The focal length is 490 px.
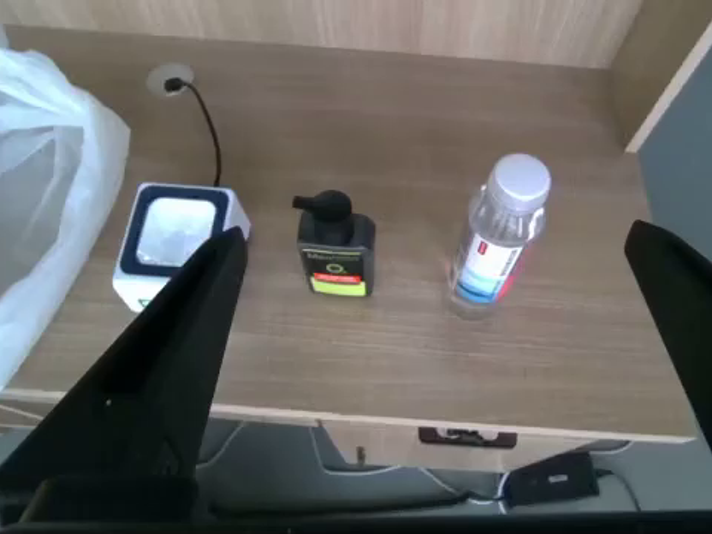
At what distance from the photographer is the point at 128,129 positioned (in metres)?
0.567

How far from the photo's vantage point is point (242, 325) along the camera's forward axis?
469mm

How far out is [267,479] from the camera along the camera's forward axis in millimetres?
984

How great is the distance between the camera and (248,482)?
98.2cm

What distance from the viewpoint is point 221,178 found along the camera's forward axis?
54.2 centimetres

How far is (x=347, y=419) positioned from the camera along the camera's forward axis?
432 mm

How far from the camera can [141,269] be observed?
43.7 centimetres
